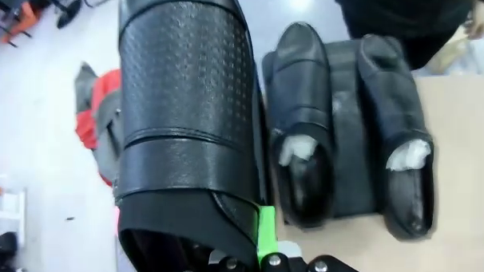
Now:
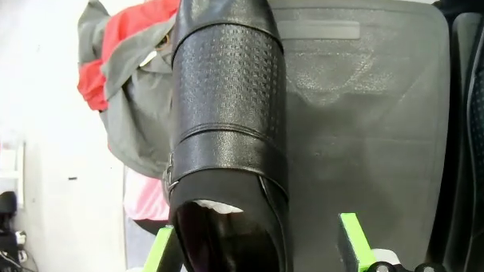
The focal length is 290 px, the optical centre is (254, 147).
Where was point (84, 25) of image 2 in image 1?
[78, 84]
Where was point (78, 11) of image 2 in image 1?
[71, 69]
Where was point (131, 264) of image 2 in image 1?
out of view
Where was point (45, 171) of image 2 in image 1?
[45, 213]
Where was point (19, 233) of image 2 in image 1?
[20, 270]
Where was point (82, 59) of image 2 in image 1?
[78, 109]
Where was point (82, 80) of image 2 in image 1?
[78, 125]
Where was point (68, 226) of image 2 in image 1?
[66, 262]
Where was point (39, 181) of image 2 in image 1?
[39, 222]
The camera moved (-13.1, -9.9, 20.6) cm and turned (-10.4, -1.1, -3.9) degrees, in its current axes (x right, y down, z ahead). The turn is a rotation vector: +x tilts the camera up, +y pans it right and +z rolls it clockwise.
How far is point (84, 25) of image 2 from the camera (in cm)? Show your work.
In image 1: (78, 84)
Lens distortion: too large to triangulate
Depth by eye ~ 58.9 cm
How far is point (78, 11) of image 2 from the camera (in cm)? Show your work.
In image 1: (71, 69)
Lens distortion: too large to triangulate
Depth by eye ~ 164.2 cm
